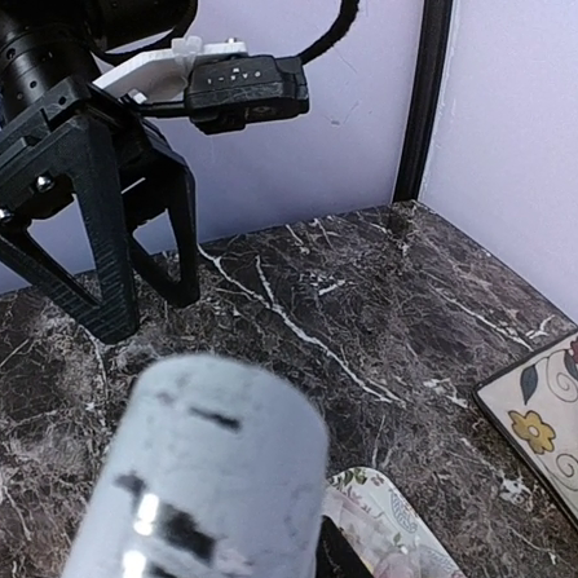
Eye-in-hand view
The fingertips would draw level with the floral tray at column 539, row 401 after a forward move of 8 inches.
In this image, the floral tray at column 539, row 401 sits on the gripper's right.
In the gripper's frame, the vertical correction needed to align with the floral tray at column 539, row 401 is 5 inches down.
